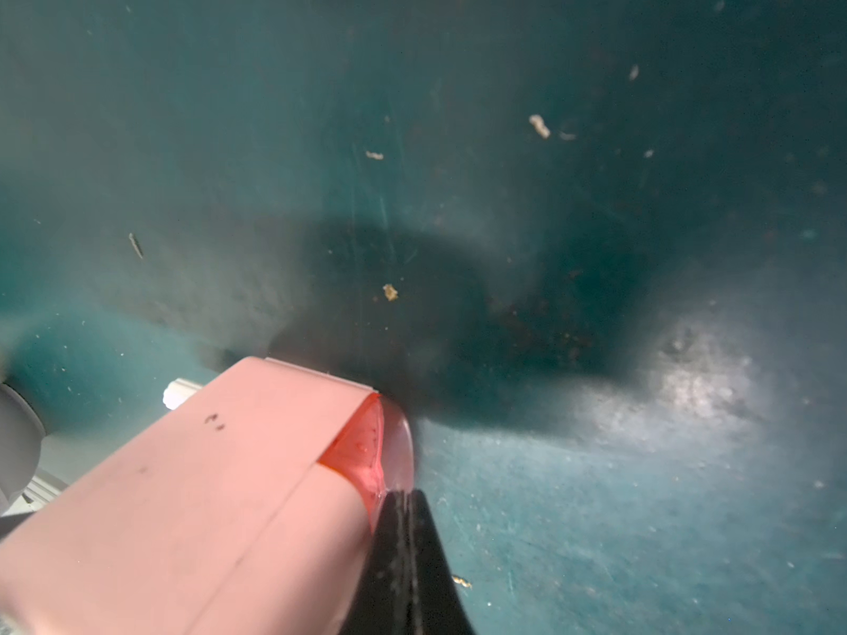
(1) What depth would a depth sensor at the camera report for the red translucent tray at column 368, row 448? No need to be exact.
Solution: 10 cm
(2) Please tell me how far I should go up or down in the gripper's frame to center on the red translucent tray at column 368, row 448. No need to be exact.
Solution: 1 cm up
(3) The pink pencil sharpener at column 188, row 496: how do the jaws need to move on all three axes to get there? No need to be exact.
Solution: 5 cm left, 2 cm up, 1 cm back
